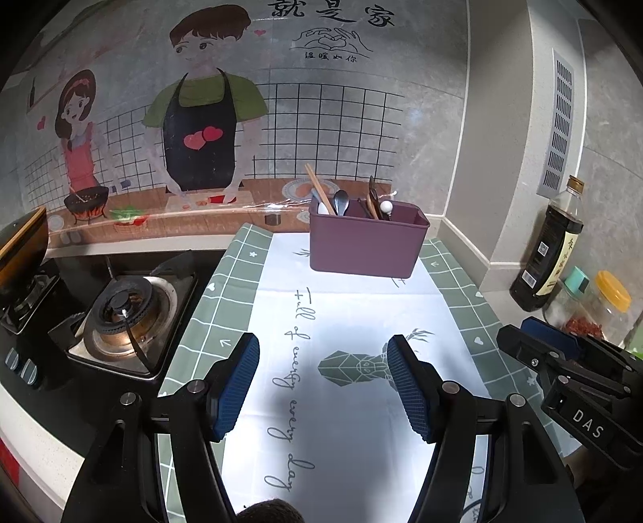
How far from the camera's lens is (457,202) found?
0.47 m

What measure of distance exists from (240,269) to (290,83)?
1.141 feet

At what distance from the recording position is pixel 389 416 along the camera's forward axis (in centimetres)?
21.9

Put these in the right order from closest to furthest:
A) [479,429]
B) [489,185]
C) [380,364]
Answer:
[479,429] → [380,364] → [489,185]

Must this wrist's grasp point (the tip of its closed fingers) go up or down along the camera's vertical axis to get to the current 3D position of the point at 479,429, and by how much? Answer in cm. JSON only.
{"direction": "down", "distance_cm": 1.9}

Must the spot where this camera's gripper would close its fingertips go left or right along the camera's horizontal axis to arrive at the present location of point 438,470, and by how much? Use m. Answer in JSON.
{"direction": "right", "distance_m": 0.029}

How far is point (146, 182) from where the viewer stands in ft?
1.38

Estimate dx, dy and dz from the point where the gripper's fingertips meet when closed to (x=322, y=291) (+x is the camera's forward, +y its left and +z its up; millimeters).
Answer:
(244, 0, 5)

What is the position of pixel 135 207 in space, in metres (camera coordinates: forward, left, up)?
(0.449, 0.445, 0.154)

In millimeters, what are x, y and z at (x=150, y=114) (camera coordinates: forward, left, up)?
(335, 353, 324)

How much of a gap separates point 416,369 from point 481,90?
1.745ft

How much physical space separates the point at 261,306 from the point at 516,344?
30.5 cm

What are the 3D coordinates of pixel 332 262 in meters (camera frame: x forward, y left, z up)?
(0.404, -0.016, 0.015)

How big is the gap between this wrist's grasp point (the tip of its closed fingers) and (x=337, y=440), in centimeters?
14.4

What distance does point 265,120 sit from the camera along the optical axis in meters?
0.39

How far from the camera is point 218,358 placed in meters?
0.26

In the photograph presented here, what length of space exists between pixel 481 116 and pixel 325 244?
40.5cm

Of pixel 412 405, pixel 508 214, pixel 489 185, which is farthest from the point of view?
pixel 489 185

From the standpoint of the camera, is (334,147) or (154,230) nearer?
(334,147)

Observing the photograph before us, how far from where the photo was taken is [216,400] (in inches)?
2.65

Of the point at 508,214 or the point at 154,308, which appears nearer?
the point at 154,308

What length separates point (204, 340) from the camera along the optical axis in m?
0.27

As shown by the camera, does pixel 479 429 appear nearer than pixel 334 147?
Yes

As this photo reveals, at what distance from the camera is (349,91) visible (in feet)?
1.20

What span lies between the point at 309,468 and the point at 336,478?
27 mm

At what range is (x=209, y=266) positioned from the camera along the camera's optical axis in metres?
0.40

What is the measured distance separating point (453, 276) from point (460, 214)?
0.15 metres
